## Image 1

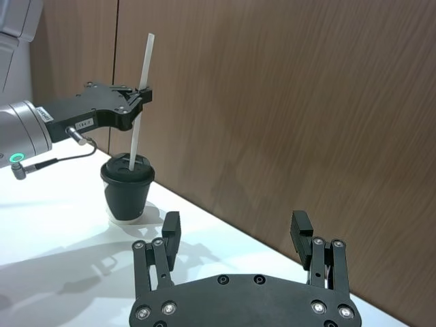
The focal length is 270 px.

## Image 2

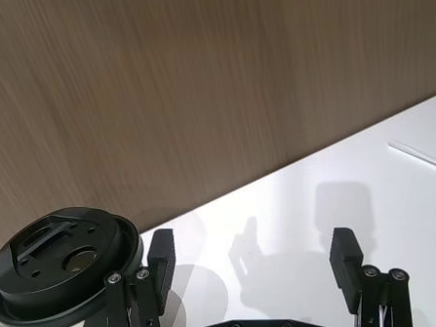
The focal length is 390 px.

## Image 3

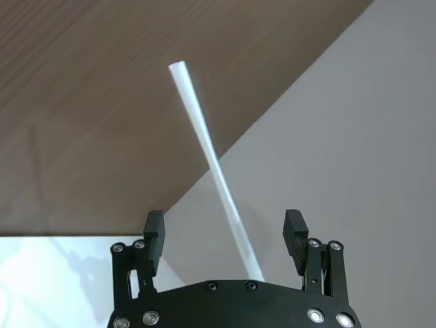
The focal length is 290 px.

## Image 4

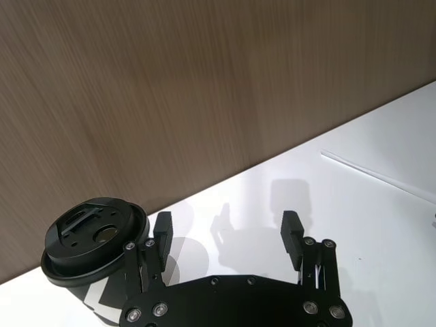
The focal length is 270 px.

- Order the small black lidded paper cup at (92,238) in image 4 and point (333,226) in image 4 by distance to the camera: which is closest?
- the small black lidded paper cup at (92,238) in image 4
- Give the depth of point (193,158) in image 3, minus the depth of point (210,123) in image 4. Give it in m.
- 0.301 m
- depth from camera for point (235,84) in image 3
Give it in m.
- 0.589 m
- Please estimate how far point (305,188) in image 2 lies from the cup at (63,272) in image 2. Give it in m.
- 0.260 m
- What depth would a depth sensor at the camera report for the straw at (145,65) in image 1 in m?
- 0.346 m
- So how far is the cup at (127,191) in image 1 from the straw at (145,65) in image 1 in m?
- 0.199 m
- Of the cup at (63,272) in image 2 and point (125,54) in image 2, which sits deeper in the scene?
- point (125,54) in image 2
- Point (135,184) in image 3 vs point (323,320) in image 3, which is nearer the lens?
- point (323,320) in image 3
